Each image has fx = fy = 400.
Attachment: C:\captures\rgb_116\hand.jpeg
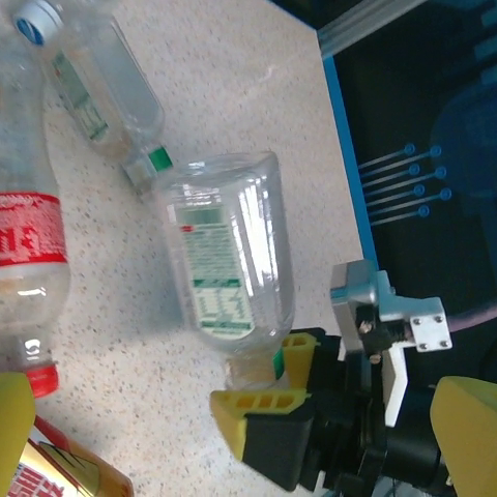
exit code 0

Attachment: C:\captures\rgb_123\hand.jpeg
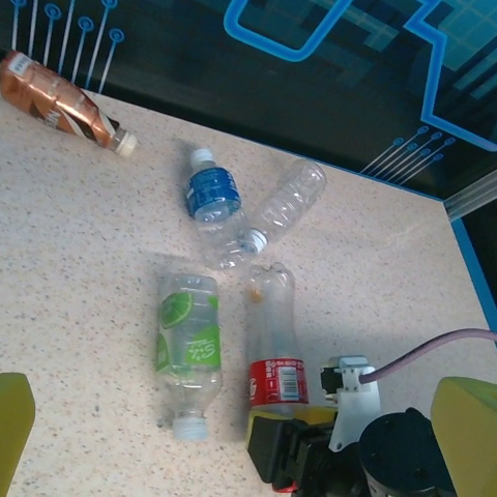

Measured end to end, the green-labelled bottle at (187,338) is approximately 15.9 cm.
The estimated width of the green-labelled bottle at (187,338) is 6.5 cm.
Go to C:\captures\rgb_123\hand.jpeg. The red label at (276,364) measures 5.8 cm across.
